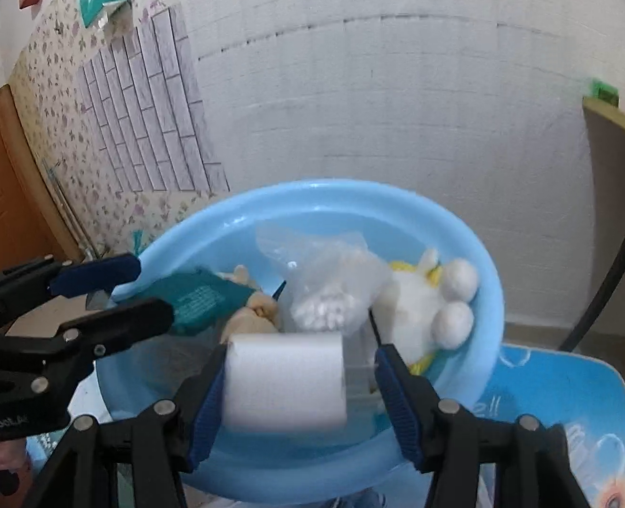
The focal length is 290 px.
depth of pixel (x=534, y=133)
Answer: Approx. 42.9 cm.
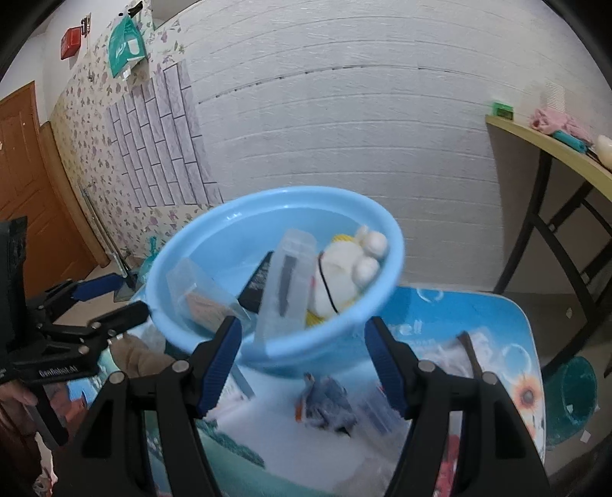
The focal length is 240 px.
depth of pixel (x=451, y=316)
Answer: Approx. 22.1 cm.
